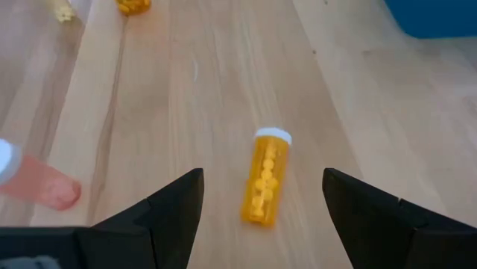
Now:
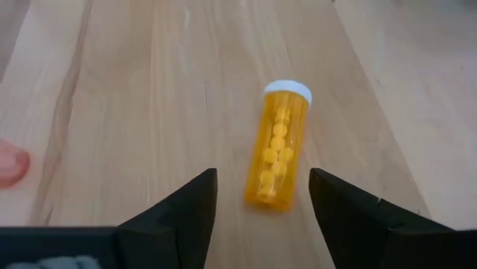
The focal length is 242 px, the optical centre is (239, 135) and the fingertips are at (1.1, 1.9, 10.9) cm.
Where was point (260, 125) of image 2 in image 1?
[253, 160]
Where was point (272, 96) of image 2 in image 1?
[261, 139]
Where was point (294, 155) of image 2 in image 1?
[279, 184]
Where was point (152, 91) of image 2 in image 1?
[170, 132]
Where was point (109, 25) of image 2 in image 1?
[136, 74]
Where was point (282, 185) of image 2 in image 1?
[269, 207]
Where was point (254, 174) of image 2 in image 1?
[247, 199]
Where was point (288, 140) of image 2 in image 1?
[274, 172]
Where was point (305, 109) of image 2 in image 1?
[286, 148]
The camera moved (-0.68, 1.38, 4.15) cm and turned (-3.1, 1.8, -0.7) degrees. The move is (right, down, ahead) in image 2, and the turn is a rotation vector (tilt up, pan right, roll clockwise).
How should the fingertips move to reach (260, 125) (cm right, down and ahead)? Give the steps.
In image 1: (253, 160)
Lens distortion: small
Without the rotation = (253, 160) rotated by (3.1, -1.8, 0.7) degrees = (245, 147)
Parallax in y = 147 − 125 = 22 px
Pixels from centre = 147 − 135 = 12 px
Depth = (focal length × move down − pixels from centre × move ahead) ÷ parallax = (242 × 1.38 − 12 × 4.15) ÷ 22 = (333.96 − 49.8) ÷ 22 = 284.16 ÷ 22 = 12.9 cm
Right of the camera = (x − centre x) × depth ÷ focal length = (260 − 239) × 12.9 ÷ 242 = 1.1 cm
Down from the camera = (y − centre y) × depth ÷ focal length = (125 − 135) × 12.9 ÷ 242 = -0.5 cm
From the fingertips = (right, down, depth) − fingertips = (1.1, -0.5, 12.9) − (1.1, 1.9, 10.9) = (0.0, -2.4, 2.0) cm
Between the fingers? no
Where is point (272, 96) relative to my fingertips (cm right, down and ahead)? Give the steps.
In image 1: (261, 139)
Lens distortion: small
Without the rotation = (261, 139) rotated by (3.1, -1.8, 0.7) degrees = (253, 126)
Parallax in y = 126 − 96 = 30 px
Pixels from centre = 126 − 135 = -9 px
Depth = (focal length × move down − pixels from centre × move ahead) ÷ parallax = (242 × 1.38 − (-9) × 4.15) ÷ 30 = (333.96 − (-37.35)) ÷ 30 = 371.31 ÷ 30 = 12.4 cm
Right of the camera = (x − centre x) × depth ÷ focal length = (272 − 239) × 12.4 ÷ 242 = 1.7 cm
Down from the camera = (y − centre y) × depth ÷ focal length = (96 − 135) × 12.4 ÷ 242 = -2.0 cm
From the fingertips = (right, down, depth) − fingertips = (1.7, -2.0, 12.4) − (1.1, 1.9, 10.9) = (0.6, -3.9, 1.5) cm
Between the fingers? no
